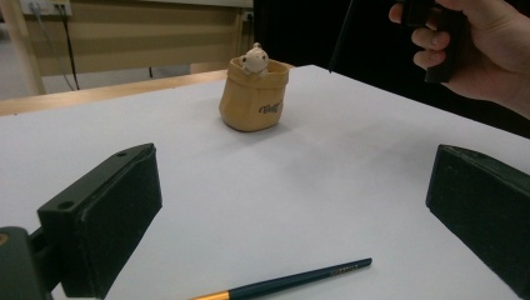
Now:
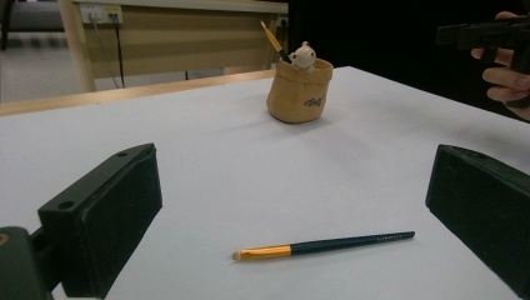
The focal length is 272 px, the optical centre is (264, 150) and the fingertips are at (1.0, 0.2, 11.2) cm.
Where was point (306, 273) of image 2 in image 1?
out of view
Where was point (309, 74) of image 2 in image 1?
[262, 78]
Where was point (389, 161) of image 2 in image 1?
[349, 172]
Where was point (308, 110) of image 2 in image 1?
[263, 117]
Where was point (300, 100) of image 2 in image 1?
[254, 107]
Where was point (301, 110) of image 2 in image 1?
[256, 118]
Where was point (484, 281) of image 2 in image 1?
out of view
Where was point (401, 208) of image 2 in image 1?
[361, 227]
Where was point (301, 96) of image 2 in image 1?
[255, 103]
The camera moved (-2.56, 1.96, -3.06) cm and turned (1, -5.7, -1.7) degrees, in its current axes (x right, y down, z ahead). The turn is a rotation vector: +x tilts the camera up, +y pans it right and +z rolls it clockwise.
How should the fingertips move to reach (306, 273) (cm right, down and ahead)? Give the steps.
Same point in image 1: out of view, so can't triangulate
Depth by eye ~ 18.4 cm
Right of the camera = (x - centre x) * depth / focal length = (306 - 264) * 18.4 / 272 = 2.8 cm
Down from the camera = (y - centre y) * depth / focal length = (273 - 150) * 18.4 / 272 = 8.3 cm
Offset = (right, down, depth) - fingertips = (2.8, 8.3, 18.4) - (1.0, 0.2, 11.2) = (1.8, 8.1, 7.2) cm
Between the fingers? no
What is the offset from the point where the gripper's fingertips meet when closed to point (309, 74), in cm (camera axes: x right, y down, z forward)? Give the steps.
Same point in image 1: (262, 78)
Lens distortion: small
With the camera's turn undone = (262, 78) rotated by (-1, 5.7, 1.7) degrees = (291, 83)
Parallax in x = 291 - 309 = -18 px
Pixels from centre = 291 - 264 = 27 px
Depth = (focal length * move right - pixels from centre * move ahead) / parallax = (272 * (-2.56) - 27 * (-3.06)) / (-18) = (-696.32 - (-82.62)) / (-18) = -613.7 / (-18) = 34.1 cm
Right of the camera = (x - centre x) * depth / focal length = (309 - 264) * 34.1 / 272 = 5.6 cm
Down from the camera = (y - centre y) * depth / focal length = (74 - 150) * 34.1 / 272 = -9.5 cm
Offset = (right, down, depth) - fingertips = (5.6, -9.5, 34.1) - (1.0, 0.2, 11.2) = (4.6, -9.7, 22.9) cm
Between the fingers? no
